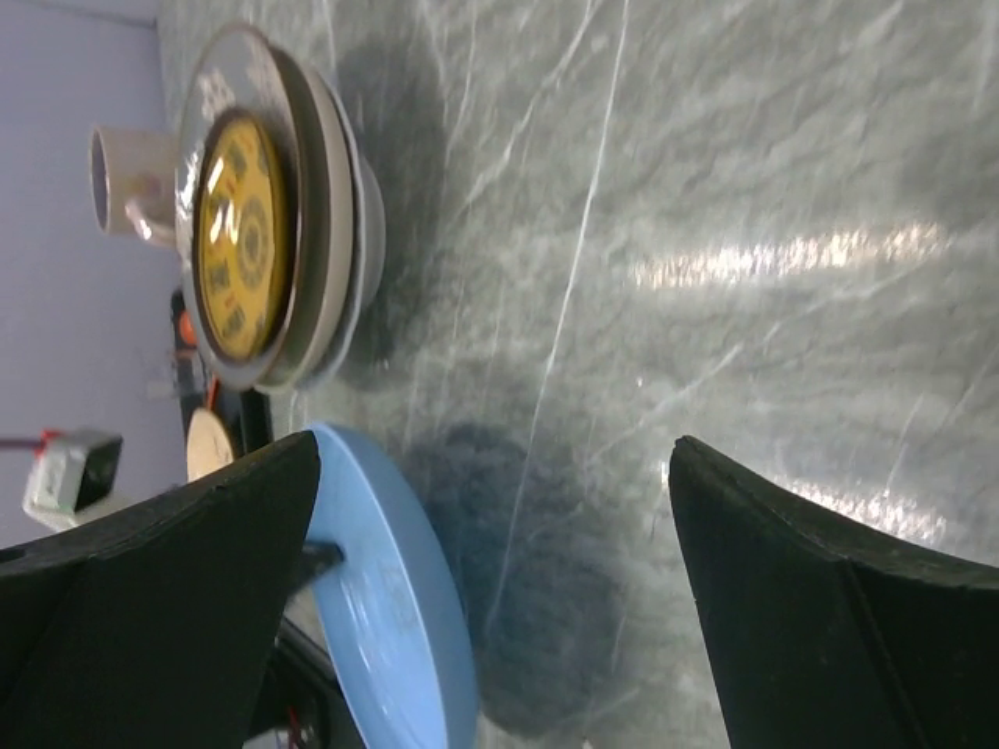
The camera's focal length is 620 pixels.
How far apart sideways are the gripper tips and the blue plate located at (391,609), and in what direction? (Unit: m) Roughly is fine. Left by 0.06 meters
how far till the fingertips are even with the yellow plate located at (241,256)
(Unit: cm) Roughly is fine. 22 centimeters
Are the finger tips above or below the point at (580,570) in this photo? Above
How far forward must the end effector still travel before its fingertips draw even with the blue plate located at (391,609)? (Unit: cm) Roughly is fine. 4 centimeters
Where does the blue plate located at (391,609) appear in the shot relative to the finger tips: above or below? Below
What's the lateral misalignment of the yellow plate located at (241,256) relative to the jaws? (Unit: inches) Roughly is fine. Left by 7 inches
